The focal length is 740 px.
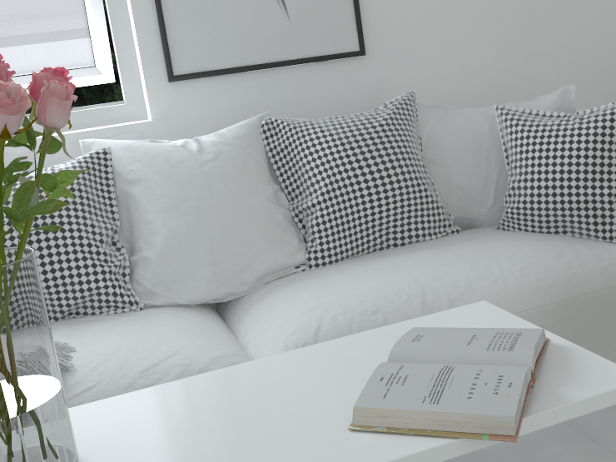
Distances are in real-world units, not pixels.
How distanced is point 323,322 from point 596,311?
27.7 inches

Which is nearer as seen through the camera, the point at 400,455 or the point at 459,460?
the point at 400,455

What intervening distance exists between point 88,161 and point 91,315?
1.45ft

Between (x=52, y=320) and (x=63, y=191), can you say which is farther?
(x=52, y=320)

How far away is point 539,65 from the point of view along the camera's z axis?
115 inches

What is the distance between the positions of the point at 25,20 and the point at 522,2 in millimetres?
1891

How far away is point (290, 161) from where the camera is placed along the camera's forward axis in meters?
2.23

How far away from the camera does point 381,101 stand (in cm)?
274

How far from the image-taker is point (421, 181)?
2.20 m

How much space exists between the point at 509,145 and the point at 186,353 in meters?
1.13

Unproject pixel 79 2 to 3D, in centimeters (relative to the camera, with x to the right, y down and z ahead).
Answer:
(-85, -85, 274)

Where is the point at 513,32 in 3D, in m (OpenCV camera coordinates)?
(0.81, -0.78, 2.86)

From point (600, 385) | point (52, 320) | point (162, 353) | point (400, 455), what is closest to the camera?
point (400, 455)

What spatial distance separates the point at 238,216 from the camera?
6.77 feet

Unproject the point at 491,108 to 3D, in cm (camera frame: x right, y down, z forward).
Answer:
(60, -40, 238)

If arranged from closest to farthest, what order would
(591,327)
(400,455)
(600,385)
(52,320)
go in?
(400,455), (600,385), (591,327), (52,320)

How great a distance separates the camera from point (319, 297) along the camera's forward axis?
6.09 feet

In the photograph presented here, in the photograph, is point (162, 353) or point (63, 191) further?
point (162, 353)

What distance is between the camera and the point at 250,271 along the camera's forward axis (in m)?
2.06

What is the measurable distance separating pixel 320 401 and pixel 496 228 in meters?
1.27

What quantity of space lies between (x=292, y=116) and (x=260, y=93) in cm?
14

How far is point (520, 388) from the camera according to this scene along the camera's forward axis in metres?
1.00

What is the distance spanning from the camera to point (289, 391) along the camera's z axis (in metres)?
1.19
